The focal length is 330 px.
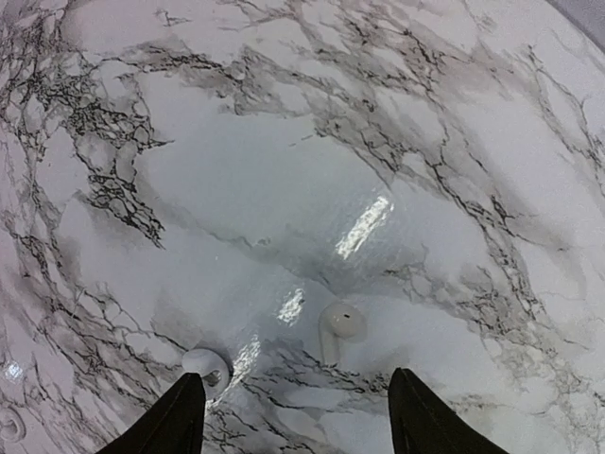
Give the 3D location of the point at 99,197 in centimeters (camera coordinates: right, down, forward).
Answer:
(-11.5, -1.6, 16.8)

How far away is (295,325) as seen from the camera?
0.491 ft

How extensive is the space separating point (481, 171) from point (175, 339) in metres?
0.182

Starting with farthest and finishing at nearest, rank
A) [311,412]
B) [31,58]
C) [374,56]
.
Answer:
[31,58] > [374,56] > [311,412]

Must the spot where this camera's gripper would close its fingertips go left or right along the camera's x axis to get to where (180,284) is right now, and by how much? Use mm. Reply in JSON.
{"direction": "left", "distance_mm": 59}

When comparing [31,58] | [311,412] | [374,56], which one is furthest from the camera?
[31,58]

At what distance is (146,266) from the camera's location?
0.160 metres

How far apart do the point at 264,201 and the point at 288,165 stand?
2.2 cm

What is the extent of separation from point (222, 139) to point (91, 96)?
11.0 centimetres

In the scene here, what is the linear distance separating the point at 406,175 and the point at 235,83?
10.5 cm

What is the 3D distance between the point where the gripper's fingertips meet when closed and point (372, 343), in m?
0.063

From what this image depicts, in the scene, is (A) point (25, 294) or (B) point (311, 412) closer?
(B) point (311, 412)

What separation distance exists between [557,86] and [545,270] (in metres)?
0.122

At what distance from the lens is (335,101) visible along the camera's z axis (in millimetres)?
163

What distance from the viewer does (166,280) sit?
0.158 meters

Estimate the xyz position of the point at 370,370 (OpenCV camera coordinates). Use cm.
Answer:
(3.6, 7.0, 14.3)

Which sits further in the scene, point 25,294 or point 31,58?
point 31,58

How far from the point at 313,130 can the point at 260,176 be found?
36 millimetres

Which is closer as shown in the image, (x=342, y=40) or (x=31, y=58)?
(x=342, y=40)

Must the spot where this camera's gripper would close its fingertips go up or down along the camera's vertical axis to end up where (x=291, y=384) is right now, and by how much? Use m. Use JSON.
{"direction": "down", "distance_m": 0.025}

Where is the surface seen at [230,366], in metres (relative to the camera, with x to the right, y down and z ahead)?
(-0.032, 0.070, 0.150)

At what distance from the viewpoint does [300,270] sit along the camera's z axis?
15.3cm

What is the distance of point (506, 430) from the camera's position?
0.426ft

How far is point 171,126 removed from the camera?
170 millimetres

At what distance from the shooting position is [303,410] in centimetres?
14.3

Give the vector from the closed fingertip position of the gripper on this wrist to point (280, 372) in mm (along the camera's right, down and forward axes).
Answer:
(-8, 19, 53)

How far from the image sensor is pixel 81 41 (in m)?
0.190
